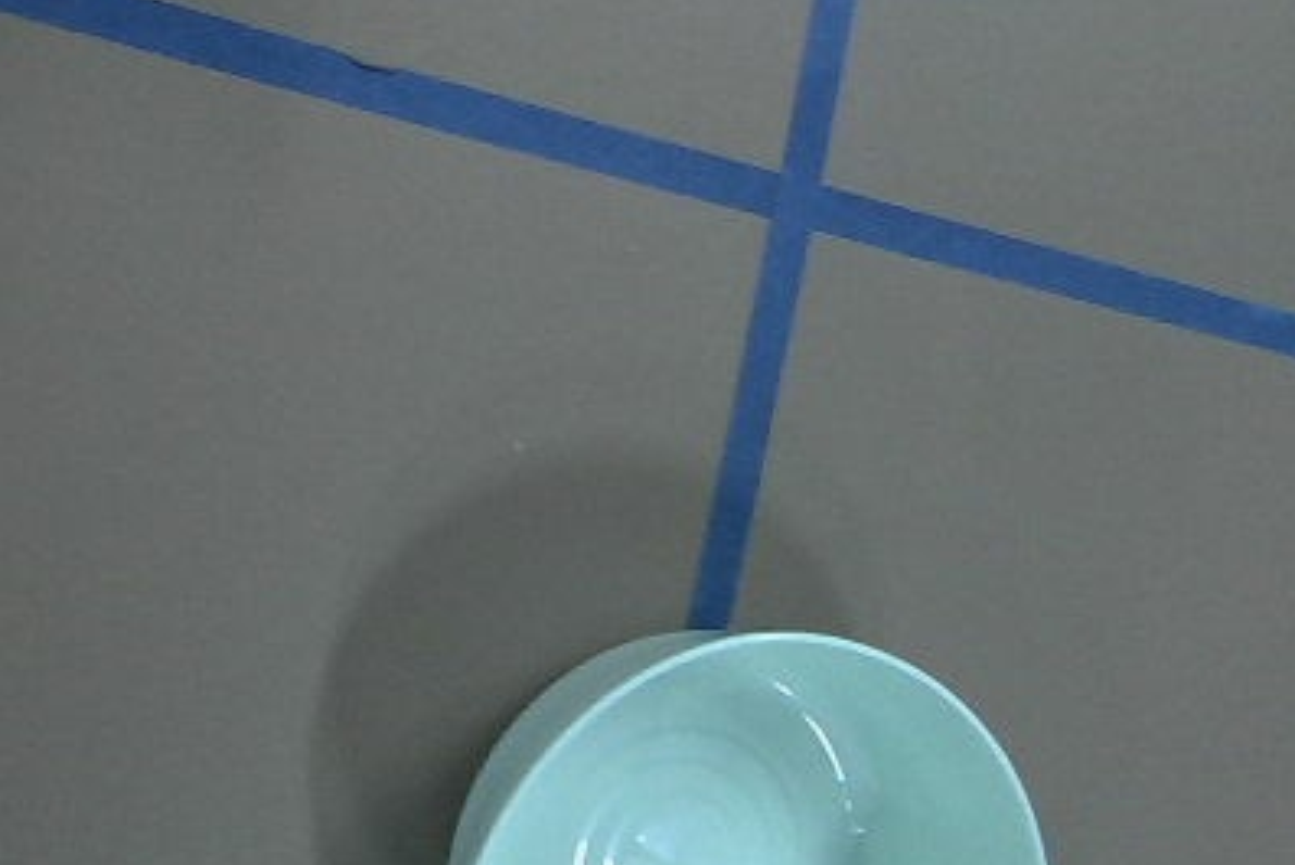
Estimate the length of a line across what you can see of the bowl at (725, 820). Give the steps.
True size: about 10.9 cm
Edge pixels: (461, 820), (1032, 820)
Apparent size = 1032 - 461 = 571 px
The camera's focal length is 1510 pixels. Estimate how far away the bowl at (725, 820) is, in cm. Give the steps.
Depth = focal length * true size / apparent size = 1510 * 10.9 / 571 = 28.8 cm
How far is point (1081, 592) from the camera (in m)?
0.35
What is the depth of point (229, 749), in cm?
29.0
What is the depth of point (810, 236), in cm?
32.5
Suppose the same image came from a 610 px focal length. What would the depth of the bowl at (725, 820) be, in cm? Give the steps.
Depth = focal length * true size / apparent size = 610 * 10.9 / 571 = 11.6 cm
